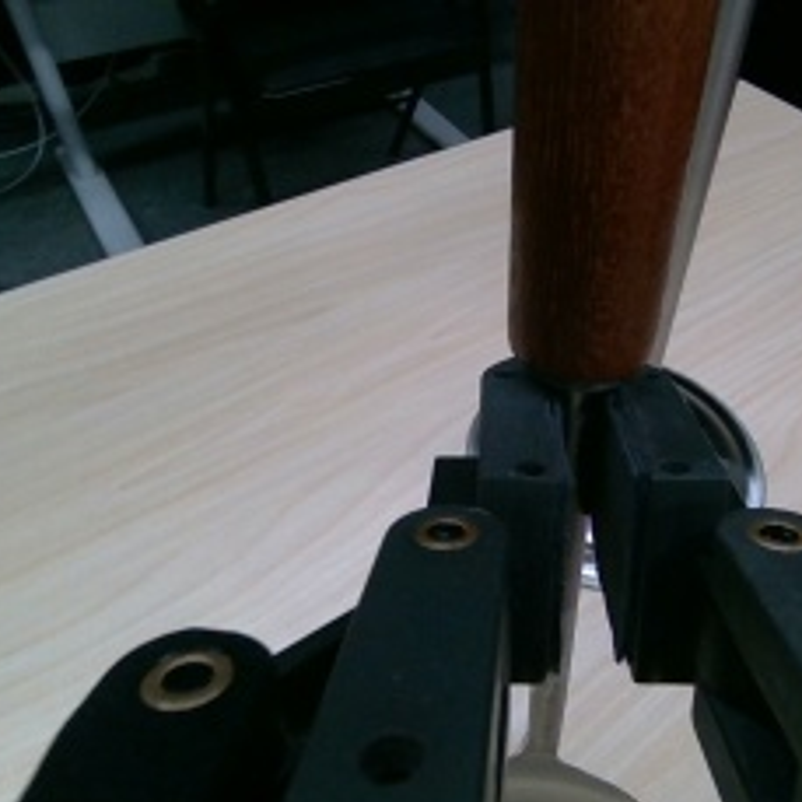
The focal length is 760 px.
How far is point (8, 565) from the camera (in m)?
0.329
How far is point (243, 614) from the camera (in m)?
0.320
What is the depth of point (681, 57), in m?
0.074
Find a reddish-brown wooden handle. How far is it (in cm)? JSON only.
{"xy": [614, 54], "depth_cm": 7.3}
